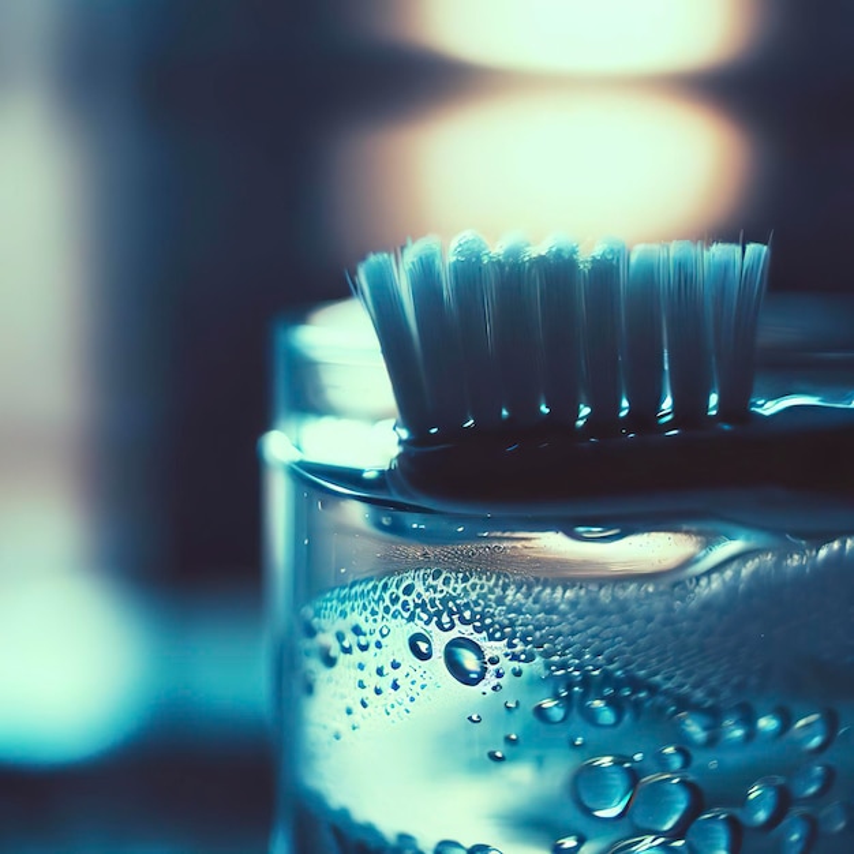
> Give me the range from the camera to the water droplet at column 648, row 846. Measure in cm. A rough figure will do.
I'd say 10cm.
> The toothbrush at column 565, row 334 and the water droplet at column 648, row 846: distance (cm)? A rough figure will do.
approx 3cm
